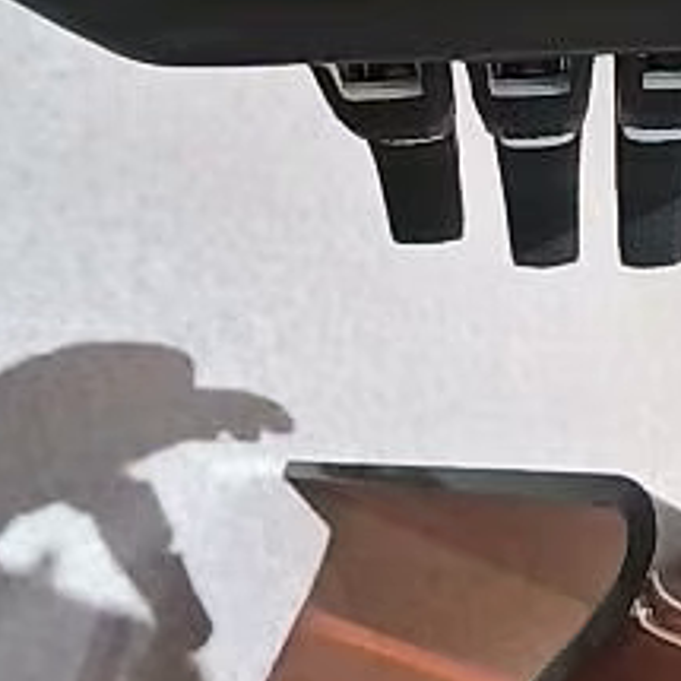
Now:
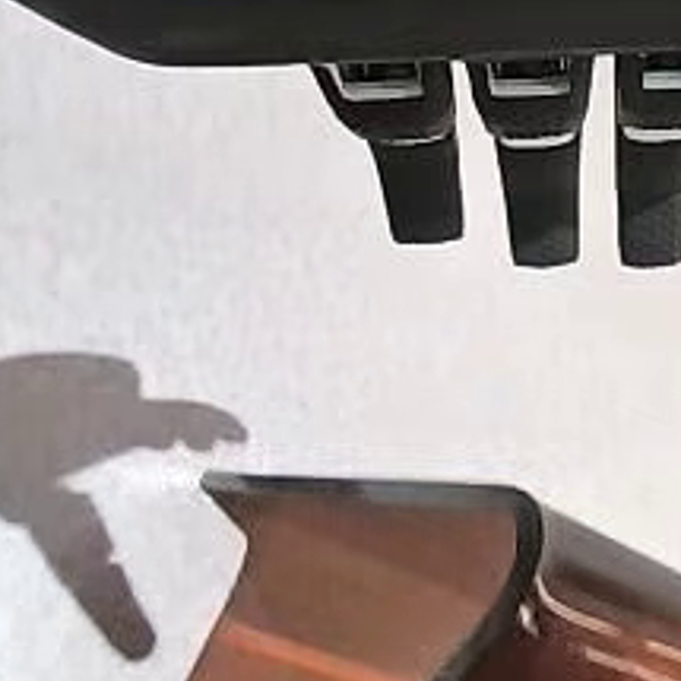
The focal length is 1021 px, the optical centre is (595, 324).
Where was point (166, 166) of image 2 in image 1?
[246, 159]
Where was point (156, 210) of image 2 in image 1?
[237, 203]
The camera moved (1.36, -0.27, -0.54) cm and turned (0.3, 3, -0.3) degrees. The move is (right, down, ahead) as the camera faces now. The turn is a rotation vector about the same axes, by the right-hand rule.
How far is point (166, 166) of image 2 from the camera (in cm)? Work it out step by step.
In image 1: (246, 159)
Lens distortion: small
Corrected for the turn = (246, 159) rotated by (-0.3, -3, 0.3) degrees = (186, 159)
Shift in x = 186 - 166 = 20 px
Pixels from centre = 186 - 595 = -409 px
Depth = (focal length * move right - pixels from centre * move ahead) / shift = (1021 * 1.36 - (-409) * (-0.54)) / 20 = (1388.56 - 220.86) / 20 = 1167.7 / 20 = 58.4 cm
